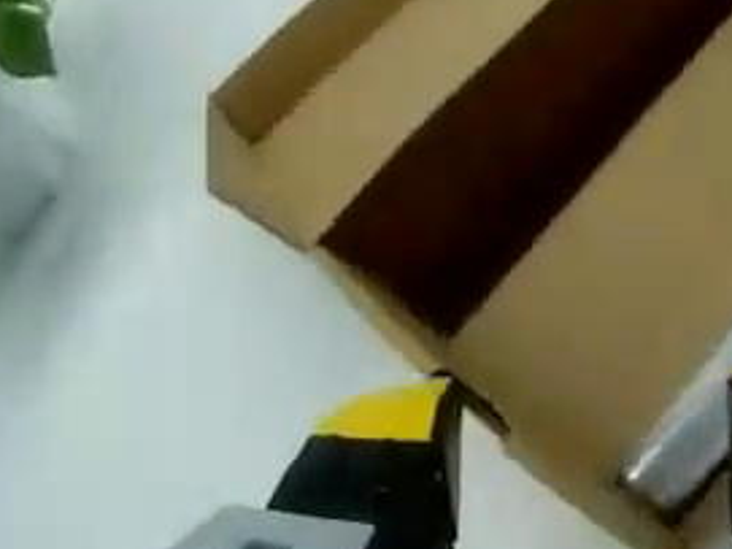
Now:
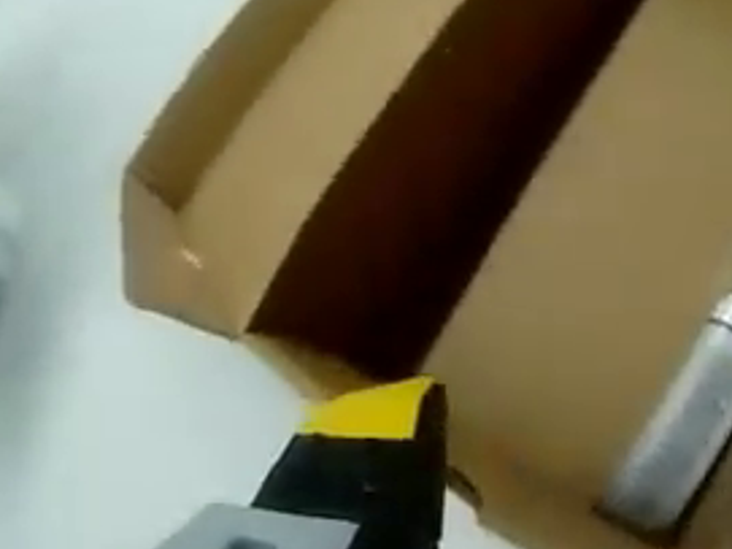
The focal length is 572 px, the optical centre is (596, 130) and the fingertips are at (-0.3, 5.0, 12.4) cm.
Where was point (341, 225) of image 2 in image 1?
[418, 169]
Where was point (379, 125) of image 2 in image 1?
[460, 95]
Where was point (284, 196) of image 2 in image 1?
[361, 144]
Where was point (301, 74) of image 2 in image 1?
[392, 41]
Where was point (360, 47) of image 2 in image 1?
[455, 22]
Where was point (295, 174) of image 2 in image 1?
[374, 129]
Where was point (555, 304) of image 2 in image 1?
[605, 281]
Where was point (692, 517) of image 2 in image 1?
[703, 497]
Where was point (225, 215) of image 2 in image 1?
[303, 150]
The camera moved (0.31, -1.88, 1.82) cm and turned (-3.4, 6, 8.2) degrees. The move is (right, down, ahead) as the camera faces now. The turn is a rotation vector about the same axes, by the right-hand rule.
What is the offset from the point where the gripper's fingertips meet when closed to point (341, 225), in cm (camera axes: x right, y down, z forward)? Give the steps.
In image 1: (418, 169)
Lens distortion: too large to triangulate
Depth ≈ 17.4 cm
Right of the camera ≈ -8.4 cm
Down from the camera ≈ 3.1 cm
From the fingertips = (right, down, depth) - fingertips = (-8.4, 3.1, 17.4) - (-0.3, 5.0, 12.4) = (-8.1, -1.9, 5.0) cm
Between the fingers? no
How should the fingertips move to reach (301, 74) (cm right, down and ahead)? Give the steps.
In image 1: (392, 41)
Lens distortion: noticeable, but triangulation still works here
Without the rotation = (392, 41) rotated by (3.4, -6, -8.2) degrees = (305, 37)
Parallax in y = 37 - 74 = -37 px
Pixels from centre = 37 - 130 = -93 px
Depth = (focal length * move down - pixels from centre * move ahead) / parallax = (572 * (-1.88) - (-93) * 1.82) / (-37) = (-1075.36 - (-169.26)) / (-37) = -906.1 / (-37) = 24.5 cm
Right of the camera ≈ -14.0 cm
Down from the camera ≈ -2.7 cm
From the fingertips = (right, down, depth) - fingertips = (-14.0, -2.7, 24.5) - (-0.3, 5.0, 12.4) = (-13.7, -7.7, 12.1) cm
Between the fingers? no
